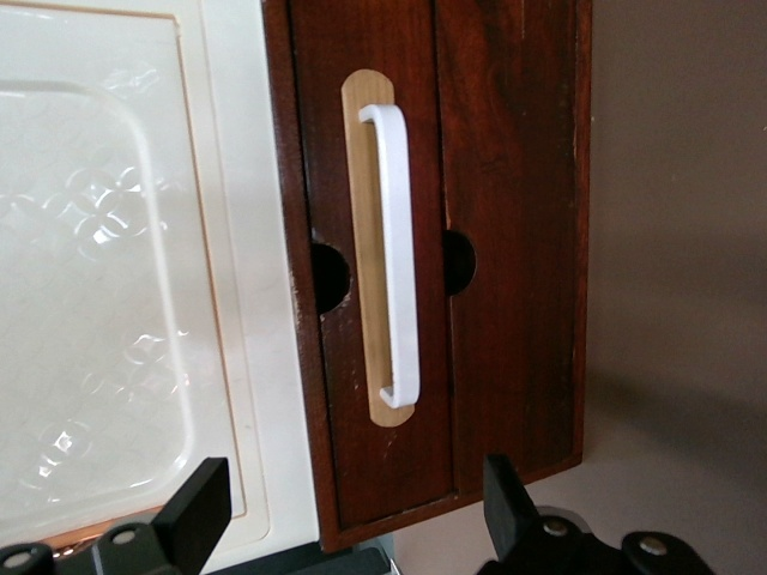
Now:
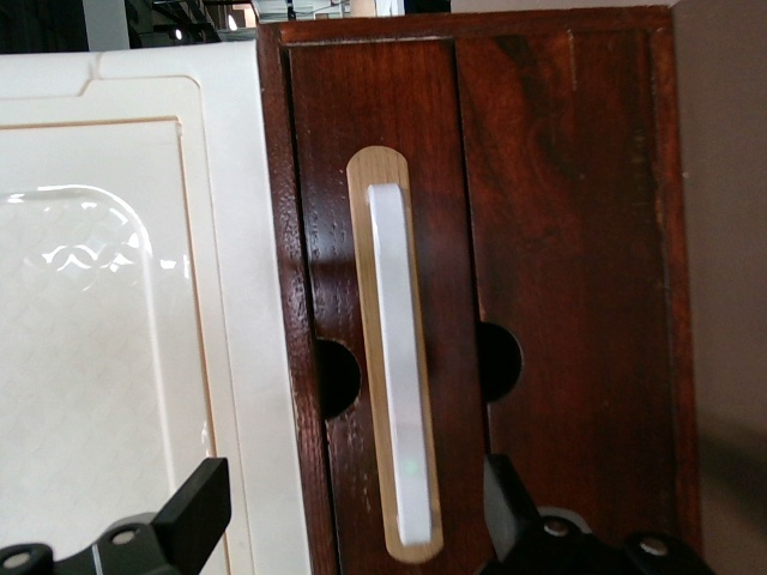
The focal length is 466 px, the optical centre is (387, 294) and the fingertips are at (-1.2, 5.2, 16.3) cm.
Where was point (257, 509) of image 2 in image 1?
[261, 393]
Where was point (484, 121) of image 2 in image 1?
[455, 57]
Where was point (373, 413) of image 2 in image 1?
[361, 307]
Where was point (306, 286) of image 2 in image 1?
[304, 194]
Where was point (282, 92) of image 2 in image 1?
[282, 6]
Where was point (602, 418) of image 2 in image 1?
[528, 307]
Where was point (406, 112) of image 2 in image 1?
[392, 40]
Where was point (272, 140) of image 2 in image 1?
[273, 53]
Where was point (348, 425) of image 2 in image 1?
[339, 318]
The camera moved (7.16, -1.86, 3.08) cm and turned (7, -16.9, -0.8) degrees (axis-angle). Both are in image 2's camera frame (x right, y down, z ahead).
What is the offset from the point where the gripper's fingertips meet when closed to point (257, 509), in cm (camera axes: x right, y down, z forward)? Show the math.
Match in image 1: (261, 393)
Lens distortion: small
Corrected for the turn = (261, 393) rotated by (-7, 16.9, 0.8) degrees = (398, 449)
Disparity in x = 398 - 257 = 141 px
Pixels from centre = 398 - 387 = 11 px
Depth = (focal length × move right - pixels from centre × move ahead) / disparity = (466 × 7.16 - 11 × 3.08) / 141 = (3336.56 - 33.88) / 141 = 3302.68 / 141 = 23.4 cm
Right of the camera ≈ -6.6 cm
Down from the camera ≈ 11.0 cm
From the fingertips = (right, down, depth) - fingertips = (-6.6, 11.0, 23.4) - (-1.2, 5.2, 16.3) = (-5.4, 5.8, 7.1) cm
Would the fingertips close on that exact spot? no
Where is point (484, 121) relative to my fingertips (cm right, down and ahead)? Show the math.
Match in image 1: (455, 57)
Lens distortion: small
Corrected for the turn = (455, 57) rotated by (-7, 16.9, 0.8) degrees = (601, 109)
Disparity in x = 601 - 484 = 117 px
Pixels from centre = 601 - 387 = 214 px
Depth = (focal length × move right - pixels from centre × move ahead) / disparity = (466 × 7.16 - 214 × 3.08) / 117 = (3336.56 - 659.12) / 117 = 2677.44 / 117 = 22.9 cm
Right of the camera = (x - centre x) × depth / focal length = (484 - 387) × 22.9 / 466 = 4.8 cm
Down from the camera = (y - centre y) × depth / focal length = (121 - 294) × 22.9 / 466 = -8.5 cm
From the fingertips = (right, down, depth) - fingertips = (4.8, -8.5, 22.9) - (-1.2, 5.2, 16.3) = (6.0, -13.7, 6.6) cm
Would the fingertips close on that exact spot? no
